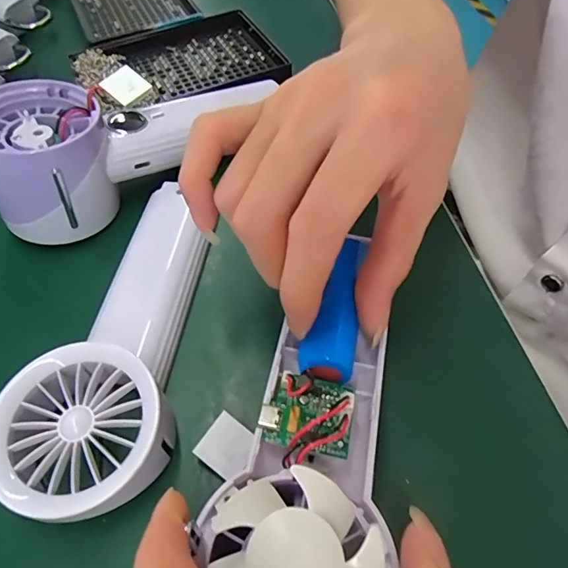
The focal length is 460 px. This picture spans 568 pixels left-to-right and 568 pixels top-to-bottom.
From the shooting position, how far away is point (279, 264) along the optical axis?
0.164 meters

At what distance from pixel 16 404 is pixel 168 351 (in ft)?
0.201

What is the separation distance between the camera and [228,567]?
0.406 feet

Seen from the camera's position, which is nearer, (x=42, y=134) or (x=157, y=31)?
(x=42, y=134)

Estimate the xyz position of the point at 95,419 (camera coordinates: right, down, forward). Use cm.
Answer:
(-7.0, 5.0, 16.6)

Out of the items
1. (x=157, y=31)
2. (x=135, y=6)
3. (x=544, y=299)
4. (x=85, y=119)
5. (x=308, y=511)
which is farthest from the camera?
(x=135, y=6)

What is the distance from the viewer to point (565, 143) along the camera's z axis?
231mm

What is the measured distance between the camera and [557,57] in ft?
0.699

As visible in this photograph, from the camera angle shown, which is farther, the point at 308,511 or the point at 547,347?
the point at 547,347

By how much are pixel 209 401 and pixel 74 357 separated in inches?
2.35

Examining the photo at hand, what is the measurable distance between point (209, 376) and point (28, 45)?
33.0 centimetres

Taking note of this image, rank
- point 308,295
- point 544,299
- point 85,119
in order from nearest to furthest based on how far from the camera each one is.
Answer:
point 308,295 < point 85,119 < point 544,299

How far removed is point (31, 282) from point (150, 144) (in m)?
0.098

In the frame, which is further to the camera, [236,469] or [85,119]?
[85,119]

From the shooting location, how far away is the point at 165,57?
33.4cm

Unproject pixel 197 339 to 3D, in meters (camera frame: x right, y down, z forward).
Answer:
(-0.042, 0.027, 0.218)

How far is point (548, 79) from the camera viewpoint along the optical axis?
22.1 cm

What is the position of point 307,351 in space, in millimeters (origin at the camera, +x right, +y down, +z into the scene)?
(9, 26, 174)

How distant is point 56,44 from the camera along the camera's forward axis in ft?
1.265

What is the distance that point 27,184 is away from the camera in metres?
0.208

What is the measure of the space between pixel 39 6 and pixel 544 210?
16.64 inches

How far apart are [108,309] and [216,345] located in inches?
2.09

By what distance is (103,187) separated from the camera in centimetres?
23.6
